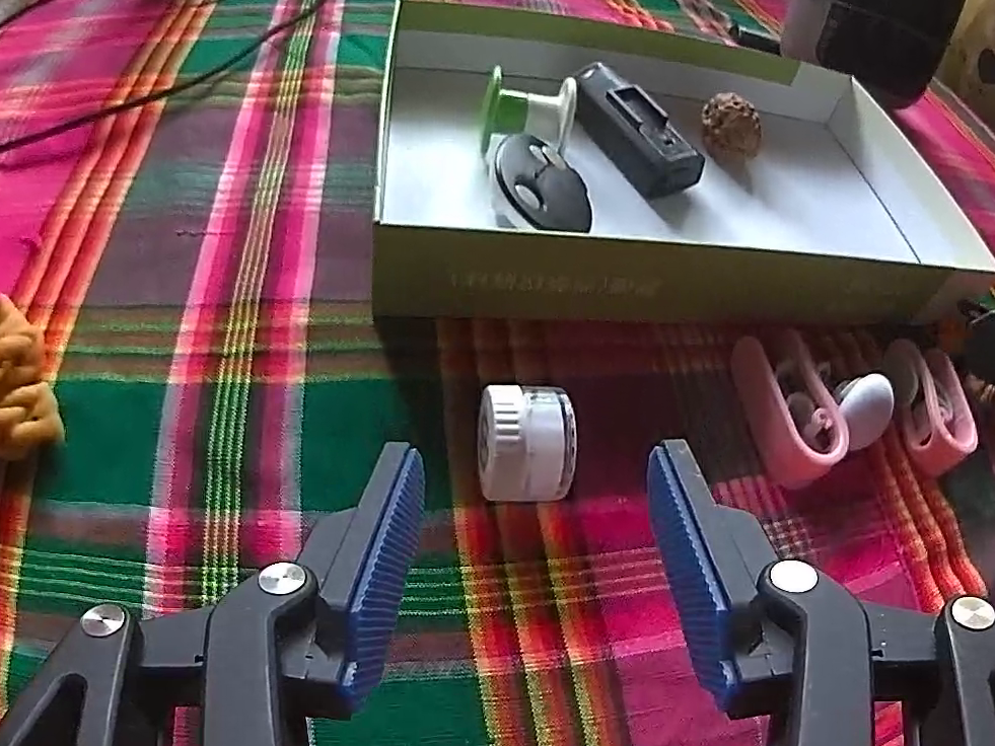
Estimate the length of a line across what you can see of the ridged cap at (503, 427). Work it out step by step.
Actual size ≈ 2.6 cm
Endpoints: (503, 385), (503, 500)
Apparent size = 500 − 385 = 115 px
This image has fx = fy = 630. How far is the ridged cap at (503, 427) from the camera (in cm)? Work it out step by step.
Depth = focal length × actual size ÷ apparent size = 630 × 2.6 ÷ 115 = 14.2 cm
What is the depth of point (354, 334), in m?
0.17
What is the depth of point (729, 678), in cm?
6.5
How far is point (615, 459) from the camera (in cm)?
16.0
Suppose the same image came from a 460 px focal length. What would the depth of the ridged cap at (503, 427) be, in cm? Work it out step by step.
Depth = focal length × actual size ÷ apparent size = 460 × 2.6 ÷ 115 = 10.4 cm
